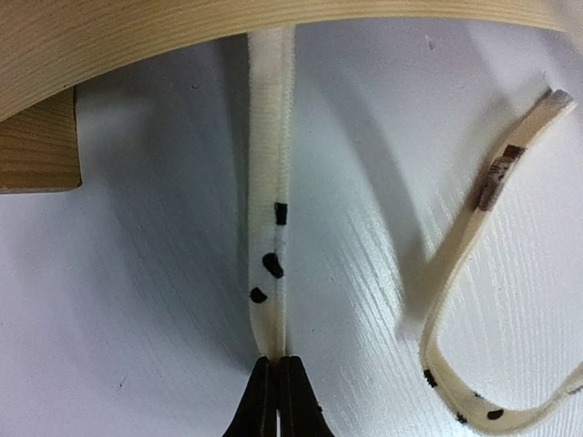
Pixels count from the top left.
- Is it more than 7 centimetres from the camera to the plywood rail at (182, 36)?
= No
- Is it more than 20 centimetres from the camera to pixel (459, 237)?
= No
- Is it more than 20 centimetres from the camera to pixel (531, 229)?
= No
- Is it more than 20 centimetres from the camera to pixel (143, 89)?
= No
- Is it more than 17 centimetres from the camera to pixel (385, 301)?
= No
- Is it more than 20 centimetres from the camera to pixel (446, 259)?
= No
